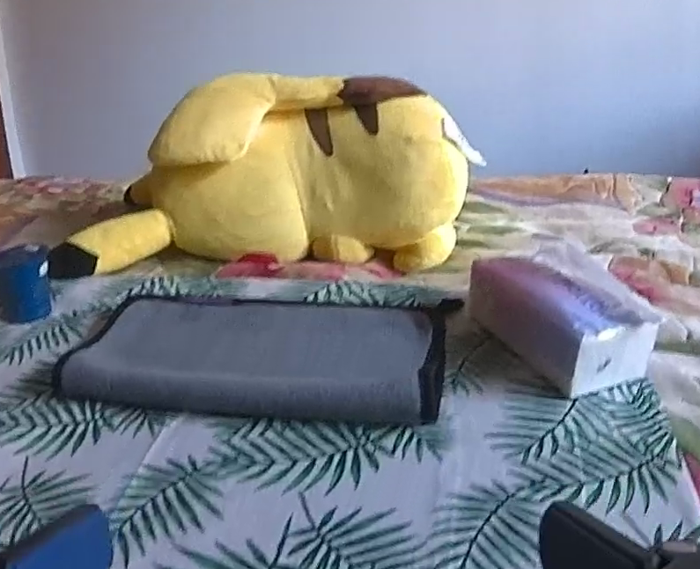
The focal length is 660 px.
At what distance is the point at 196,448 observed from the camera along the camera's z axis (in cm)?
41.6

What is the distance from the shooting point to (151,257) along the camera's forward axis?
0.758m

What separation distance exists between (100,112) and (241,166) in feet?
4.349

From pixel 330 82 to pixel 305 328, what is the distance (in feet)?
1.079

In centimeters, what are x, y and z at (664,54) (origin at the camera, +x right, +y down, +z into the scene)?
(80.8, -61.2, 147.8)

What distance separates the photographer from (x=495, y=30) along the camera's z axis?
1.551 m

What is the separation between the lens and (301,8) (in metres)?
1.615

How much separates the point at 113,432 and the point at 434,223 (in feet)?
1.421

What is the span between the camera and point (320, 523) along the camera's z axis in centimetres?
35.2

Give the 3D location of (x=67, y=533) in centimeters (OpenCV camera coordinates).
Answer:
(-5.1, 4.4, 10.3)

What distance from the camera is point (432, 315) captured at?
22.04 inches

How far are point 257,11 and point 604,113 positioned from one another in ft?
3.095

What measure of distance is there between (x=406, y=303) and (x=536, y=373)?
0.144m

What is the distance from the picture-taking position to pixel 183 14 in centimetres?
166.5

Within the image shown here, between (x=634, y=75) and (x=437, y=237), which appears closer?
(x=437, y=237)

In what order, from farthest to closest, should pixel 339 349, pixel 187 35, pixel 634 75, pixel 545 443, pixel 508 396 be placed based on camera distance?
pixel 187 35 > pixel 634 75 > pixel 339 349 > pixel 508 396 > pixel 545 443

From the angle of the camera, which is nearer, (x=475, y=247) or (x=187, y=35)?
(x=475, y=247)

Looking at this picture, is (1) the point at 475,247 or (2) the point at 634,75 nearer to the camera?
(1) the point at 475,247

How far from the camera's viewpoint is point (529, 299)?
1.625 feet

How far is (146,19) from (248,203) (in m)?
1.255

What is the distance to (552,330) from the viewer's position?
0.470 m

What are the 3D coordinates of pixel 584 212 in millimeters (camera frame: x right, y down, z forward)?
(331, -107, 883)

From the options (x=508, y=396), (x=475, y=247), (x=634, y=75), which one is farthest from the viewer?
(x=634, y=75)
